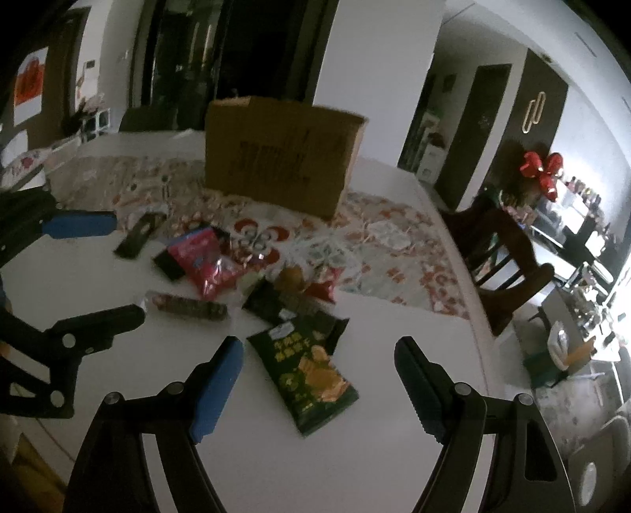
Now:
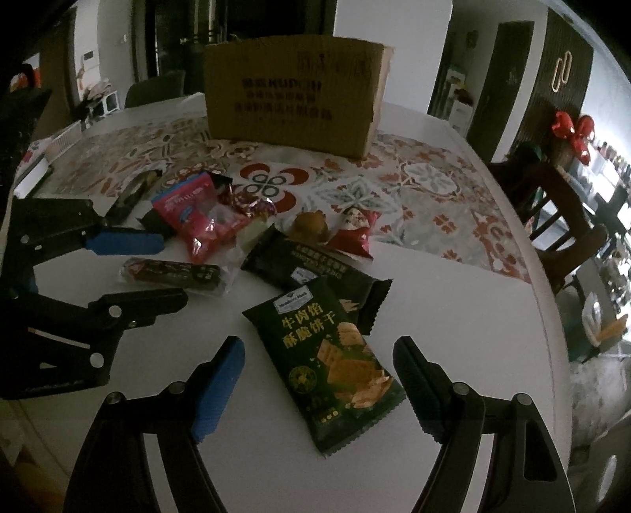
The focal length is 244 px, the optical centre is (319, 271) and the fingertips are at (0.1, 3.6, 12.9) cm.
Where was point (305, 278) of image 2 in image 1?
[288, 316]
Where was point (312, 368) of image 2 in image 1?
[294, 374]
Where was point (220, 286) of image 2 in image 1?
[227, 319]
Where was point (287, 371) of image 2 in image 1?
[277, 377]
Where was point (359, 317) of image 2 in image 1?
[326, 344]
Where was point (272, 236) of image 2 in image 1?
[263, 284]
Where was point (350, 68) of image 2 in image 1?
[329, 144]
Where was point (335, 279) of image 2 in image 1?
[309, 317]
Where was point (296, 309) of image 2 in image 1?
[284, 336]
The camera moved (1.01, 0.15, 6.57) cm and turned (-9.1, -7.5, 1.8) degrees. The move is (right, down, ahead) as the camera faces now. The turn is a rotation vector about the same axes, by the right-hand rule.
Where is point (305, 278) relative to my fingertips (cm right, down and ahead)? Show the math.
Same point in image 1: (288, 316)
Lens distortion: small
With the camera's turn undone = (288, 316) rotated by (9.1, 7.5, -1.8) degrees = (321, 277)
Disparity in x = 321 - 305 = 16 px
Pixels from centre = 321 - 319 = 2 px
Depth = (focal length * move right - pixels from centre * move ahead) / disparity = (244 * 1.01 - 2 * 6.57) / 16 = (246.44 - 13.14) / 16 = 233.3 / 16 = 14.6 cm
Right of the camera = (x - centre x) * depth / focal length = (305 - 319) * 14.6 / 244 = -0.8 cm
Down from the camera = (y - centre y) * depth / focal length = (278 - 271) * 14.6 / 244 = 0.4 cm
Offset = (right, down, depth) - fingertips = (-0.8, 0.4, 14.6) - (0.1, 3.6, 12.9) = (-0.9, -3.2, 1.7) cm
If I closed now, would that point be between the fingertips? no
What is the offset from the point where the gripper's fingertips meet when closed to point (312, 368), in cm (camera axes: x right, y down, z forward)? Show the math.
Same point in image 1: (294, 374)
Lens distortion: too large to triangulate
Depth ~ 11.1 cm
Right of the camera ~ -0.3 cm
Down from the camera ~ 4.6 cm
Offset = (right, down, depth) - fingertips = (-0.3, 4.6, 11.1) - (0.1, 3.6, 12.9) = (-0.4, 1.0, -1.8) cm
If I closed now, would that point be between the fingertips? yes
